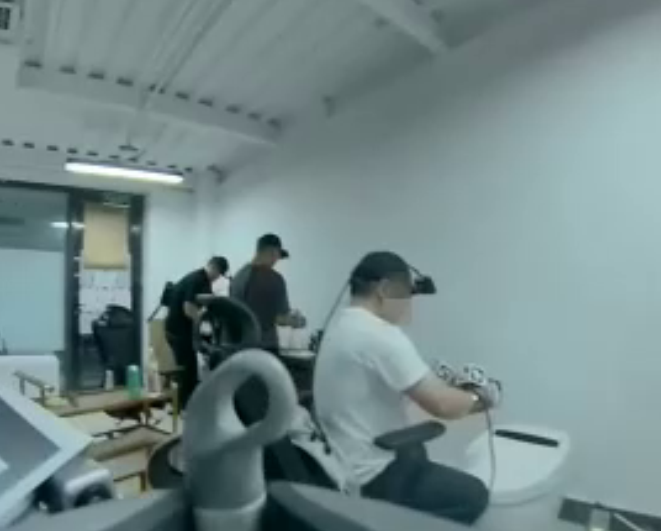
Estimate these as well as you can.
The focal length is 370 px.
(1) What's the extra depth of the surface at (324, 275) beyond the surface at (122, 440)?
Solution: 163 cm
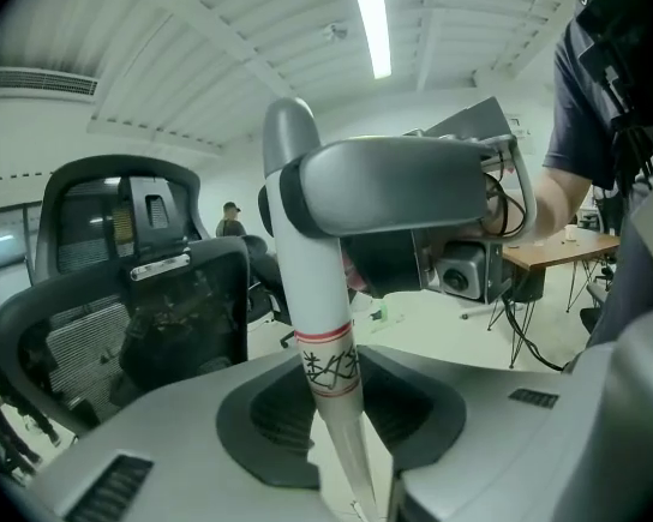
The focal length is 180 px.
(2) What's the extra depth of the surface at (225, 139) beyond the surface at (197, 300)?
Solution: 225 cm
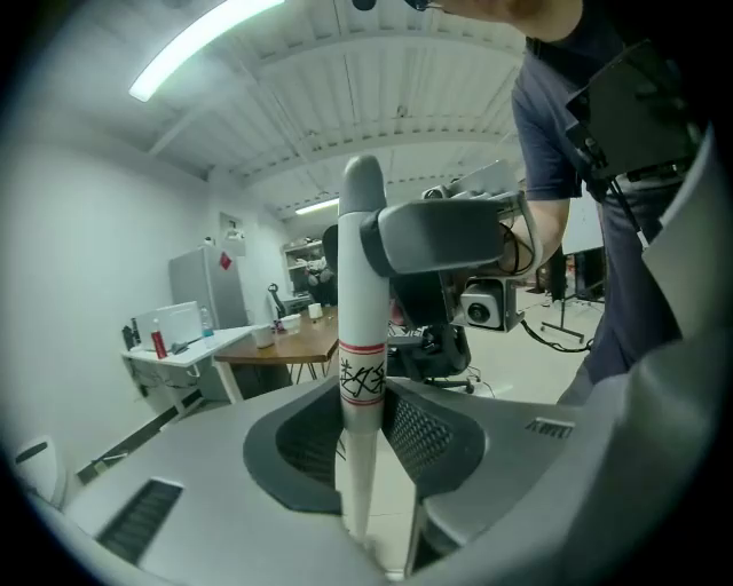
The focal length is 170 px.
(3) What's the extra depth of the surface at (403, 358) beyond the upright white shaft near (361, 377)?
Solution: 73 cm
